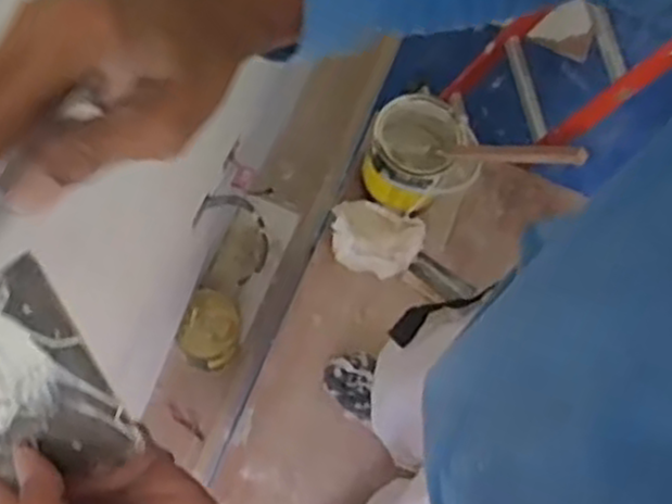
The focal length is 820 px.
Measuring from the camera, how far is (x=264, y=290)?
95.87 inches

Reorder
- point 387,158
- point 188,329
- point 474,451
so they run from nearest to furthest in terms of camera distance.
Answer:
1. point 474,451
2. point 387,158
3. point 188,329

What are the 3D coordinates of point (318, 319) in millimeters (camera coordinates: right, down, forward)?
(-35, 138, 1666)

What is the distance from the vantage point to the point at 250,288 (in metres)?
2.444

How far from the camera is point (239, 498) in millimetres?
1500

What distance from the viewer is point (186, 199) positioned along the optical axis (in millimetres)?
1735

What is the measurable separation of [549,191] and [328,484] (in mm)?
804

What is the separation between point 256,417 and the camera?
1579 millimetres

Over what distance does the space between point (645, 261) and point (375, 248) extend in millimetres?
1382

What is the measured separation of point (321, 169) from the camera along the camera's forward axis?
273.1 cm

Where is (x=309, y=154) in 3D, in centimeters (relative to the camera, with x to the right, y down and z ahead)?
(-8.6, -32.1, 270.2)

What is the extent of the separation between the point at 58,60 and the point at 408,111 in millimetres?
1408

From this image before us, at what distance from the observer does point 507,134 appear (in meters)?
2.748

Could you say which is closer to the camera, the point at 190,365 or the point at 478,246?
the point at 478,246

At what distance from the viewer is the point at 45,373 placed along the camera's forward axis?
1.180ft

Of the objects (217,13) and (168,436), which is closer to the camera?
(217,13)

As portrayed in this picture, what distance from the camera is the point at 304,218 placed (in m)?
2.444

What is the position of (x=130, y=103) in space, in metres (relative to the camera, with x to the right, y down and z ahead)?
(-0.077, -0.056, 0.307)

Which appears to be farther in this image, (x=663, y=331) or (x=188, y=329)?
(x=188, y=329)

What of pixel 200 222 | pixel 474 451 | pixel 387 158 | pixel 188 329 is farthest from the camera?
pixel 188 329

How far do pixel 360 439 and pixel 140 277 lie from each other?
59.2 cm

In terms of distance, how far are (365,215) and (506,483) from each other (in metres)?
1.306

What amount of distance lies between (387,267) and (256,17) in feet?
4.490
